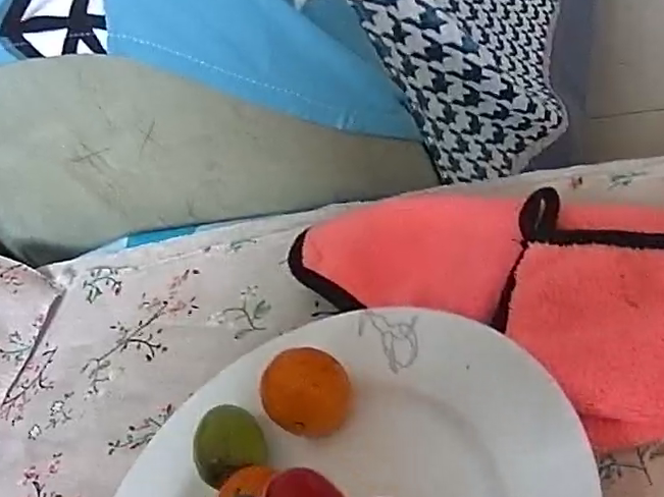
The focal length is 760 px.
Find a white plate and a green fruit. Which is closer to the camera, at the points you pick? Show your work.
White plate: pixel (457, 427), depth ≈ 24.9 cm
Green fruit: pixel (230, 441), depth ≈ 27.7 cm
Depths: 24.9 < 27.7
Closer to the camera: white plate
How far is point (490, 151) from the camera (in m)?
0.485
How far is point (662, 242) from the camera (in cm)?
21.6
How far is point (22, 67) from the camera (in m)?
0.375
